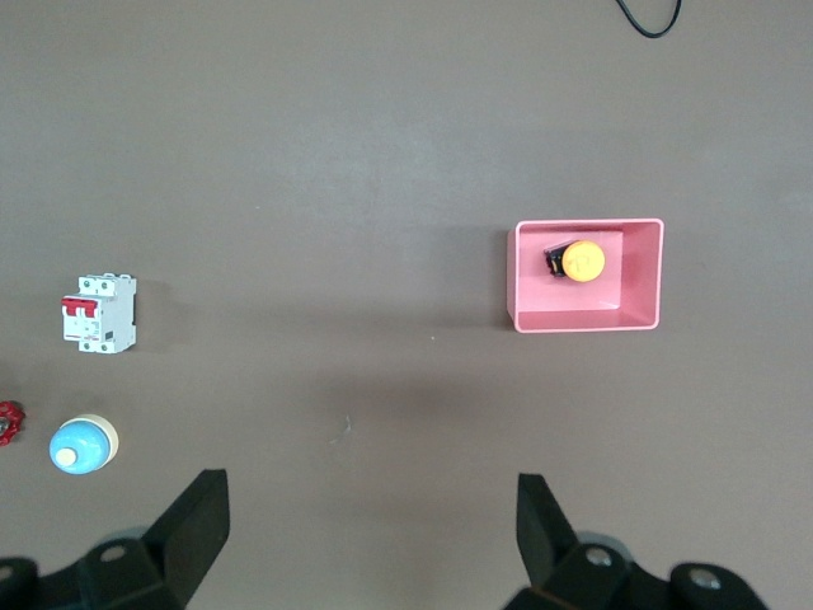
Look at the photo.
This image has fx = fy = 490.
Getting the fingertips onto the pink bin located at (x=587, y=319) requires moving 20 cm to the right, 0 cm up and 36 cm forward.
